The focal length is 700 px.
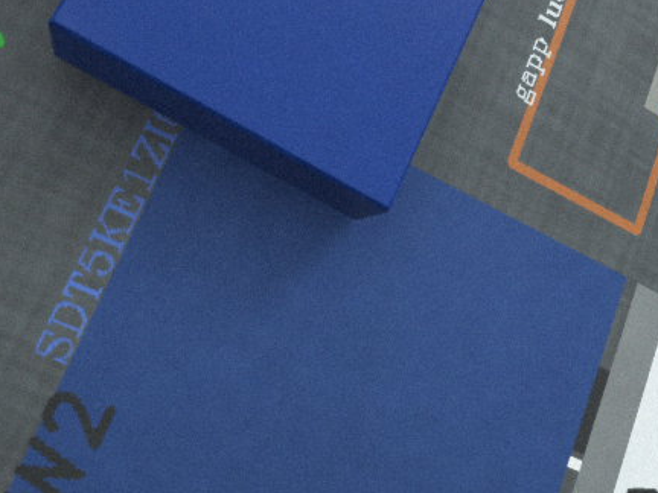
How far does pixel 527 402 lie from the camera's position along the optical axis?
0.187 m

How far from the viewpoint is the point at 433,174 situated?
7.17 inches

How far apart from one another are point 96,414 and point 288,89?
83 millimetres

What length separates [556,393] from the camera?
0.624ft

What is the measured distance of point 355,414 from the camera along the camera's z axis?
0.172 metres

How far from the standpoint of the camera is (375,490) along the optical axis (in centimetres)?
17.3

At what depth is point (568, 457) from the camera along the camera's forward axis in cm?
19.0

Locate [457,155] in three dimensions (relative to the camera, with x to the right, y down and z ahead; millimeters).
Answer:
(34, -24, 185)

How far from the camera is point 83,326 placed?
6.04 inches

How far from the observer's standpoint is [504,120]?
190 mm

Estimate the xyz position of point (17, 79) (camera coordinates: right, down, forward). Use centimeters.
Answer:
(-6.9, -3.7, 15.1)

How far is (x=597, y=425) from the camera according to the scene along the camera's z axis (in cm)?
19.4

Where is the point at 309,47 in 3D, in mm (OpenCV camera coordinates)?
(-4, -43, 149)
